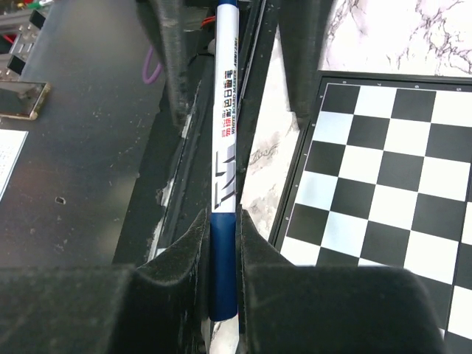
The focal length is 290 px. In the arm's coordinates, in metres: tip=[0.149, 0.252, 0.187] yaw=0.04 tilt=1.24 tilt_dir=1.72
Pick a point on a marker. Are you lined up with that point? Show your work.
Marker: at (223, 295)
Spot straight below the gripper: (283, 249)
Error right in the picture: about 0.010 m, ignoring height (the point only appears left of the landing spot because of the viewpoint)
Error up in the picture: about -0.036 m
Picture right, in the arm's axes = (cos(yaw), sin(yaw)) = (cos(0.04), sin(0.04)) = (0.999, 0.040)
Picture up, in the arm's axes = (-sin(yaw), cos(yaw)) = (-0.040, 0.999)
Move = error right * picture right + error up * picture up = 0.010 * (0.999, 0.040) + (-0.036) * (-0.040, 0.999) = (0.011, -0.036) m
Target = tip + move = (0.149, 0.252) + (0.011, -0.036) = (0.160, 0.216) m
Distance to move = sqrt(0.011^2 + (-0.036)^2) = 0.038 m
Lined up (within 0.02 m)? 0.038 >= 0.02, so no
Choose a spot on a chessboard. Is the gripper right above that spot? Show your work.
Chessboard: at (377, 193)
Spot straight below the gripper: (283, 249)
Error right in the picture: about 0.094 m
Error up in the picture: about 0.046 m
Picture right, in the arm's axes = (cos(yaw), sin(yaw)) = (cos(0.04), sin(0.04)) = (0.999, 0.040)
Picture up, in the arm's axes = (-sin(yaw), cos(yaw)) = (-0.040, 0.999)
Move = error right * picture right + error up * picture up = 0.094 * (0.999, 0.040) + 0.046 * (-0.040, 0.999) = (0.092, 0.050) m
Target = tip + move = (0.149, 0.252) + (0.092, 0.050) = (0.241, 0.302) m
Distance to move = sqrt(0.092^2 + 0.050^2) = 0.105 m
Lined up (within 0.02 m)? 0.105 >= 0.02, so no
